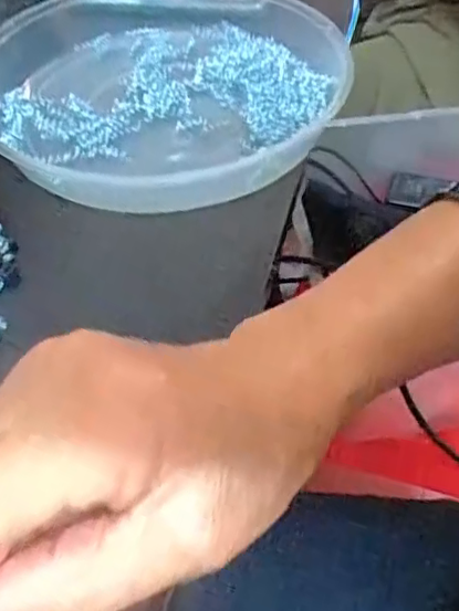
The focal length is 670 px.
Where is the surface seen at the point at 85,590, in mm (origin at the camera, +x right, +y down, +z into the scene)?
(-33, 65, 157)

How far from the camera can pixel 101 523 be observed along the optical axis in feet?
0.526

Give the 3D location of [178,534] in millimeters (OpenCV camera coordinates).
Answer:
(-12, 53, 159)

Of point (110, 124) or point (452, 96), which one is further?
point (452, 96)

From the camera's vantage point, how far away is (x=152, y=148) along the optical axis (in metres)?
0.409

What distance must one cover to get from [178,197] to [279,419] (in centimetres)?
22.6

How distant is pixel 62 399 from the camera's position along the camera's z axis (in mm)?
152

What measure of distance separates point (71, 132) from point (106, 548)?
12.29 inches

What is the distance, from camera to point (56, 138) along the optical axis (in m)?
0.412

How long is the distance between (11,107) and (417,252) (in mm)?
293

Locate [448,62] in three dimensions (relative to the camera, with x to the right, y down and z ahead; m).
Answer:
(0.277, -0.308, 0.816)

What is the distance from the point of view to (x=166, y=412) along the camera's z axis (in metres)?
0.155

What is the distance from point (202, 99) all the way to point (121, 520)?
33.2cm

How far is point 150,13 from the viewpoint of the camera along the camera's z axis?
0.537m

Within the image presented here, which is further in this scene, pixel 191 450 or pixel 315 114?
pixel 315 114

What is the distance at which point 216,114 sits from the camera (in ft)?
1.381

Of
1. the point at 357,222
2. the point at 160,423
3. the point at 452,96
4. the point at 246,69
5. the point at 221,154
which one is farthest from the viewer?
the point at 452,96

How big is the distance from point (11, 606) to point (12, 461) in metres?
0.037

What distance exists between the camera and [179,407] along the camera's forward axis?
6.18 inches

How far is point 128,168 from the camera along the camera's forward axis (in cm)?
39.6

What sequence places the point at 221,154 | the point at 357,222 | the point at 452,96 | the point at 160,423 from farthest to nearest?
the point at 452,96
the point at 357,222
the point at 221,154
the point at 160,423

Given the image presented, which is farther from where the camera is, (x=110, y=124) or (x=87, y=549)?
(x=110, y=124)

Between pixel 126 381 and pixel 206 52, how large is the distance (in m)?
0.374
